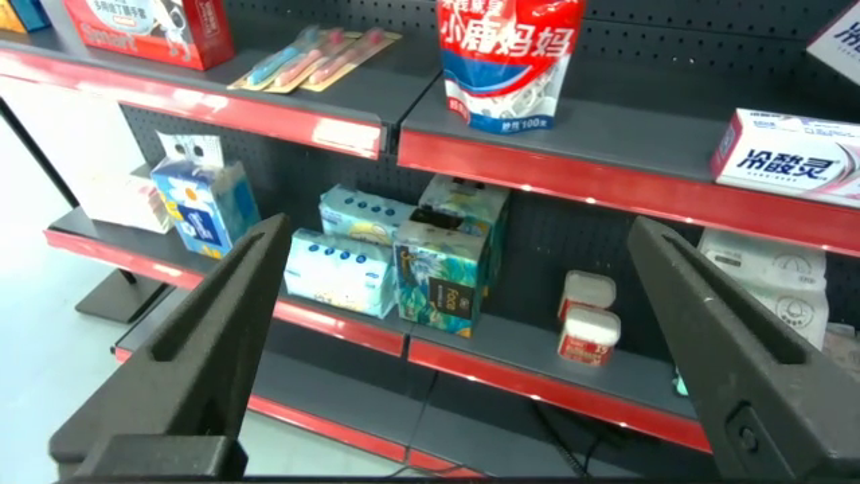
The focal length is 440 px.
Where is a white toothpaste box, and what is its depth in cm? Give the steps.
Pixel: (786, 155)
Endpoints: (783, 193), (796, 115)
Apparent size = sqrt((796 - 783)^2 + (193 - 115)^2) = 79 px
Physical size ≈ 7.1 cm
Distance from the camera = focal length * physical size / apparent size = 440 * 7.1 / 79 = 39.5 cm
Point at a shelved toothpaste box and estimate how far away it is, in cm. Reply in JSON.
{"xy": [165, 31], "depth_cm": 59.1}
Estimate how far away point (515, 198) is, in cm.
85.5
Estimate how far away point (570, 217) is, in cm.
82.3
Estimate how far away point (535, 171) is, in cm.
46.8
